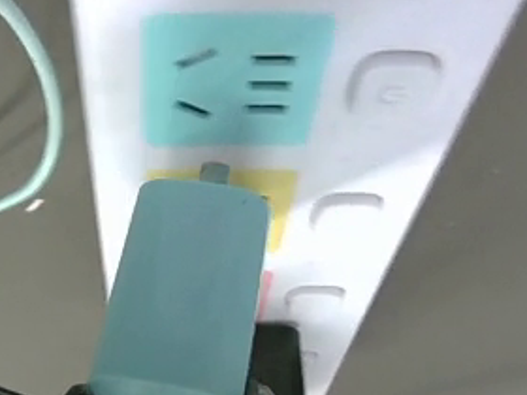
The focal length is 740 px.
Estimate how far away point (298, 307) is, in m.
0.21
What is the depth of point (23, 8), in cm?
16.0
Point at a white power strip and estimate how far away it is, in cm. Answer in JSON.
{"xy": [111, 38], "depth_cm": 13.1}
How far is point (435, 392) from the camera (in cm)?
35.3
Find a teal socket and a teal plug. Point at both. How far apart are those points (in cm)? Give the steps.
Teal socket: at (239, 79), depth ~ 14.0 cm
Teal plug: at (187, 292), depth ~ 12.7 cm
Offset in the image plane ~ 4.2 cm
Depth offset = 14.0 - 12.7 = 1.3 cm
Total distance = sqrt(offset in the image plane**2 + depth offset**2) = sqrt(4.2**2 + 1.3**2) = 4.4 cm
